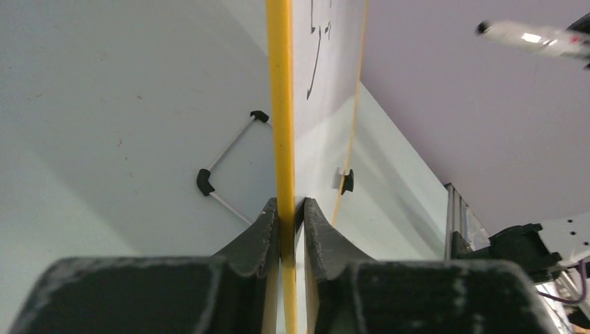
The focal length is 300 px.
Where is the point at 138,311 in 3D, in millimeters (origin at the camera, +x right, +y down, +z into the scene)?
(-17, 15, 31)

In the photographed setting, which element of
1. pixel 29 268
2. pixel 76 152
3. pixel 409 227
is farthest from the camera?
pixel 409 227

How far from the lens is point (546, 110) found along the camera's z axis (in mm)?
659

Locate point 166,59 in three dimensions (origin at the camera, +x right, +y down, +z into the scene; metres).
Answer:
(-0.146, -0.121, 0.333)

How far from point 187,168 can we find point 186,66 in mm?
142

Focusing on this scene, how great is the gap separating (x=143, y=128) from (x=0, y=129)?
92 millimetres

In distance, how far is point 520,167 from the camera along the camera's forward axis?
72.3 cm

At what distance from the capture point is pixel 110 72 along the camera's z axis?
27.4cm

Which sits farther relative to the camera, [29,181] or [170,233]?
[170,233]

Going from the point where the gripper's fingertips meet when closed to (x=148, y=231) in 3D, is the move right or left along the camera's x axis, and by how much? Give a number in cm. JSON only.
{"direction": "left", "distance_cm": 11.0}

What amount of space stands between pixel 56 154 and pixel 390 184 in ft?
1.617

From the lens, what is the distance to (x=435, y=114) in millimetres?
758

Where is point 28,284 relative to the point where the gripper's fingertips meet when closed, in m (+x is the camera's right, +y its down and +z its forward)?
(-0.149, 0.047, 0.017)

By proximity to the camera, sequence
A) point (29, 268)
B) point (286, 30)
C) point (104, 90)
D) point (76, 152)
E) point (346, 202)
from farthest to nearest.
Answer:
point (346, 202) → point (104, 90) → point (76, 152) → point (29, 268) → point (286, 30)

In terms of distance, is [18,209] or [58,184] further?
[58,184]

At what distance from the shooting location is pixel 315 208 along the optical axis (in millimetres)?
124

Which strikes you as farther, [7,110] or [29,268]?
[7,110]

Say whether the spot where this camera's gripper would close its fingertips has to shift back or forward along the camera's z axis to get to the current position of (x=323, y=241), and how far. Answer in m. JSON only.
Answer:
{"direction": "back", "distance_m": 0.061}

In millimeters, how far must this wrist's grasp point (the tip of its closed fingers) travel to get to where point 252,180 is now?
179

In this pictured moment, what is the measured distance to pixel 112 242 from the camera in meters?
0.204

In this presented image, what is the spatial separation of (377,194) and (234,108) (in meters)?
0.276

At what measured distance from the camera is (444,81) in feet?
2.363

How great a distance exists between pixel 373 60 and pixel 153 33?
1.883ft

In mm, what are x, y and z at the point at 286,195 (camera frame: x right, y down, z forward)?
(-4, 10, 110)

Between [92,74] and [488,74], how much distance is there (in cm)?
75.5

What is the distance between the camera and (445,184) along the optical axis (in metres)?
0.815

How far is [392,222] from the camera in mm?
487
